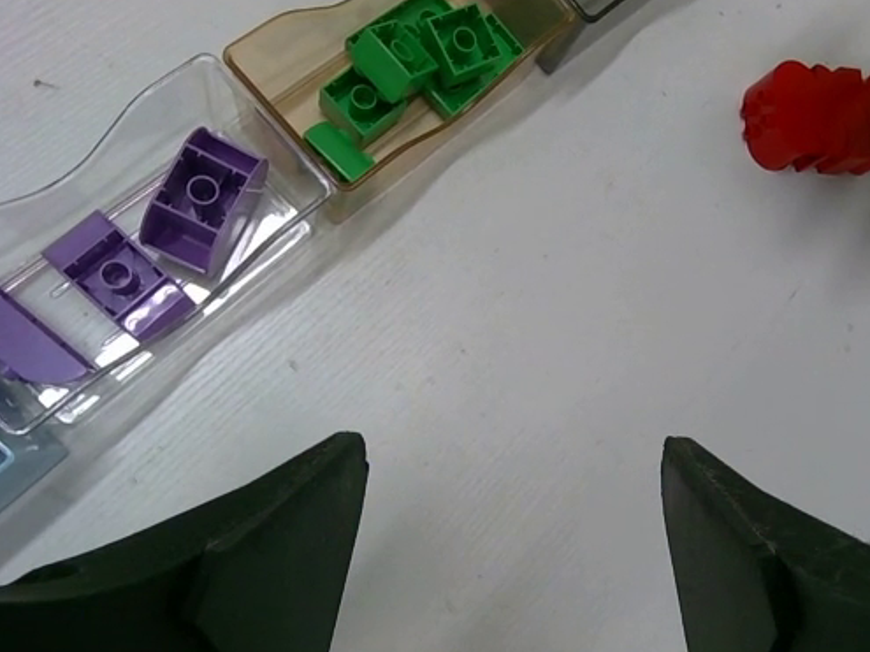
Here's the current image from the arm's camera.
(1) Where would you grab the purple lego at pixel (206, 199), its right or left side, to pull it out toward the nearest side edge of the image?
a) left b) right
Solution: a) left
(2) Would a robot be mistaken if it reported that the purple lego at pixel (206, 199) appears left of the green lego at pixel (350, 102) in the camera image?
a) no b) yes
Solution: a) no
